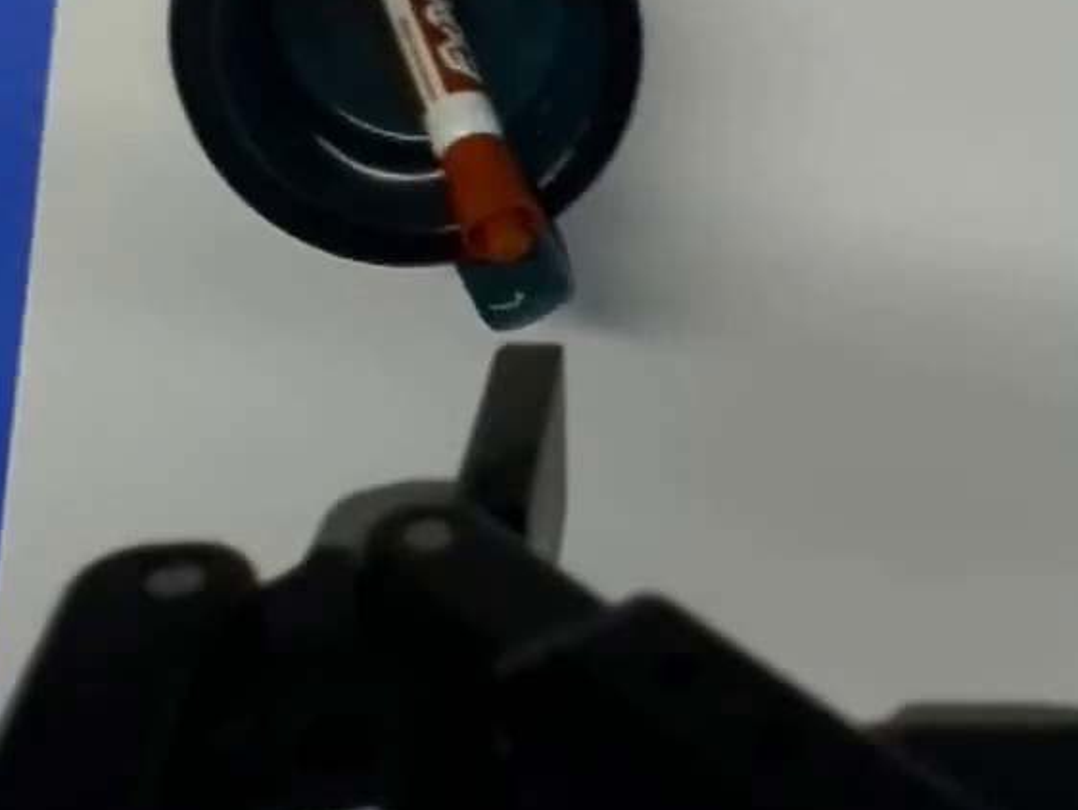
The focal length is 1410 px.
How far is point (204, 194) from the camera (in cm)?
40.6
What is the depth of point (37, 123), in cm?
39.4
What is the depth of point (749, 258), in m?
0.433
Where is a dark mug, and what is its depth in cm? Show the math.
Location: (200, 106)
Opposite edges: (169, 38), (639, 38)
Size in the image = 639 - 169 = 470 px
Actual size ~ 10.4 cm
Distance = focal length * actual size / size in the image = 1410 * 10.4 / 470 = 31.2 cm
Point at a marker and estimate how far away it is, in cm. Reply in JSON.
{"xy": [434, 29], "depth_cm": 33.6}
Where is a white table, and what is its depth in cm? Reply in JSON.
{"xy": [1063, 125], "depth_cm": 43.4}
